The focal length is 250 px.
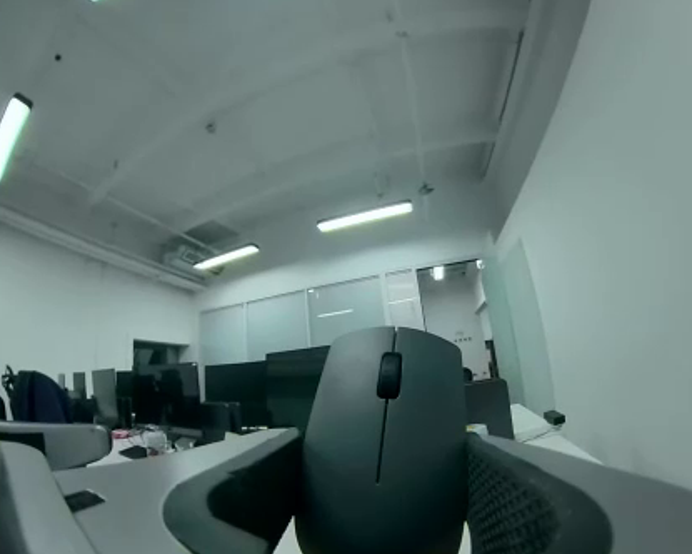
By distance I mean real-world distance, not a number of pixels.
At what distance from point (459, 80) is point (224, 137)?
302.4 centimetres

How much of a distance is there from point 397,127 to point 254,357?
4.526m

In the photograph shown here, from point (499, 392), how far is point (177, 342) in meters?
6.264

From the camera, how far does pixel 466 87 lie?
257.9 cm

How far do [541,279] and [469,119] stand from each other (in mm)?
2449

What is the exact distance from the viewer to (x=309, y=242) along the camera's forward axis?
15.907 feet

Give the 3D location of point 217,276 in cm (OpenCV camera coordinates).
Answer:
(-285.8, -5.9, 543.2)

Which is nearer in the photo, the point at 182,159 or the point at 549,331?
the point at 549,331

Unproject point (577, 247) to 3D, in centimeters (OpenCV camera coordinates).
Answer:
(176.3, -27.9, 148.4)

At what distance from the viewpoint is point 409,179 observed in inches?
165.55

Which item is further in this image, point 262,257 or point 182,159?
point 262,257

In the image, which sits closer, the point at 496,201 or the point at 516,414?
the point at 516,414

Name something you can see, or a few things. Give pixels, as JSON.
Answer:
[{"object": "dark grey mouse", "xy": [379, 454]}]

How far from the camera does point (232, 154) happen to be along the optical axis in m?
3.398

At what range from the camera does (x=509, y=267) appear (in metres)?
2.791

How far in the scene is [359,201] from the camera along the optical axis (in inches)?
185.15

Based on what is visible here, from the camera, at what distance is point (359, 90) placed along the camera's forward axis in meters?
2.611

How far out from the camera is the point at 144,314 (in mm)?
4577
